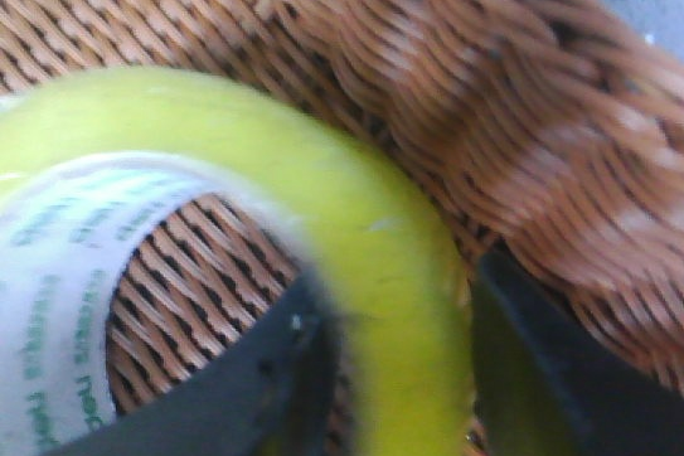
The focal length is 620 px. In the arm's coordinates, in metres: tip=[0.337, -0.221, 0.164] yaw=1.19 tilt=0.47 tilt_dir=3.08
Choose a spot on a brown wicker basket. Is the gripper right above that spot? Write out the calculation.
Brown wicker basket: pixel (393, 6)
Going straight down, the gripper lands at: (401, 331)
Gap right in the picture: about -0.005 m
Gap up in the picture: about 0.064 m
Picture right, in the arm's axes = (cos(yaw), sin(yaw)) = (cos(1.19), sin(1.19)) = (0.372, 0.928)
Picture up, in the arm's axes = (-sin(yaw), cos(yaw)) = (-0.928, 0.372)
Move = gap right * picture right + gap up * picture up = -0.005 * (0.372, 0.928) + 0.064 * (-0.928, 0.372) = (-0.061, 0.019) m
New position = tip + move = (0.337, -0.221) + (-0.061, 0.019) = (0.276, -0.202) m
Distance to move = sqrt((-0.061)^2 + 0.019^2) = 0.064 m
Lined up (within 0.02 m)? 0.064 >= 0.02, so no
